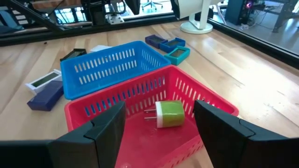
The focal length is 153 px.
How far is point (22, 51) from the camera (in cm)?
46.1
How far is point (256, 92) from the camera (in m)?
0.256
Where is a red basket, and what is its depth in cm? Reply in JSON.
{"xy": [189, 88], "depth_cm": 20.4}
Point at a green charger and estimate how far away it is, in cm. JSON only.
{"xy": [169, 113], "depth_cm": 19.3}
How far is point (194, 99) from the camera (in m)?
0.201
